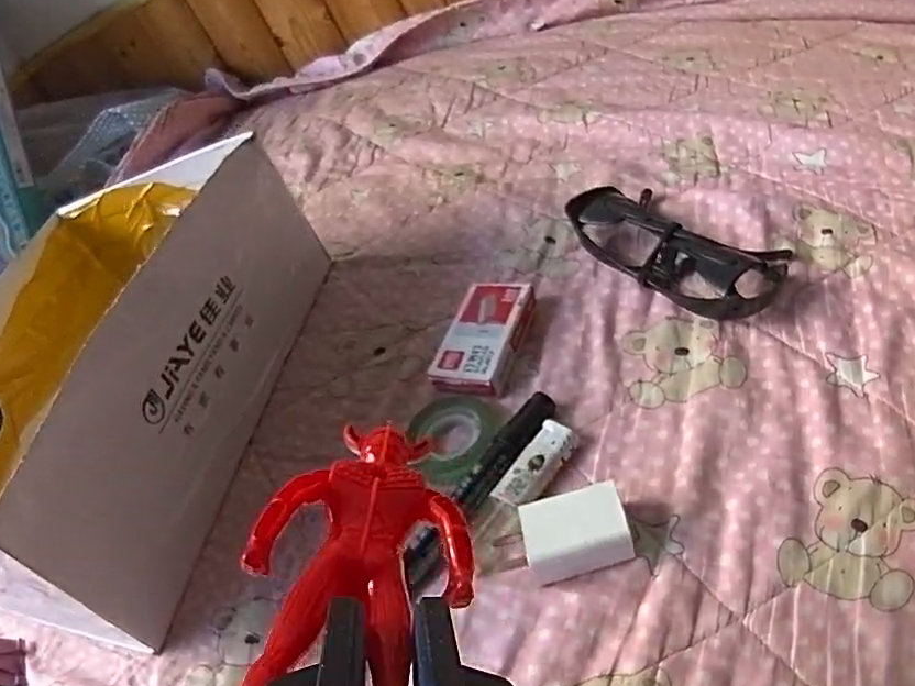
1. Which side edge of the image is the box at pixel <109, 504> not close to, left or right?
right
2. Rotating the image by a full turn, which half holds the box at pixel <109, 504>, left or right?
left
